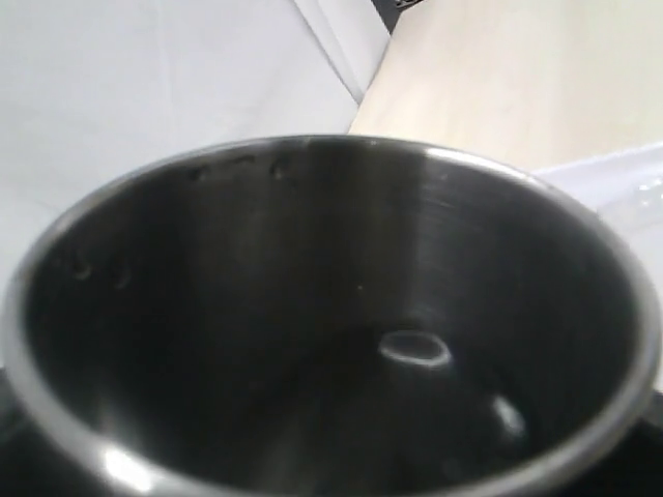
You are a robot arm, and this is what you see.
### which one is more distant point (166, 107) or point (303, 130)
Point (303, 130)

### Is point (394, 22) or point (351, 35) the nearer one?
Point (351, 35)

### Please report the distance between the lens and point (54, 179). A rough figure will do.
Around 0.41 metres

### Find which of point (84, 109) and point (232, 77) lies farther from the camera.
Point (232, 77)

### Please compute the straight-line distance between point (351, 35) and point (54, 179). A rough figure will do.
Around 0.51 metres

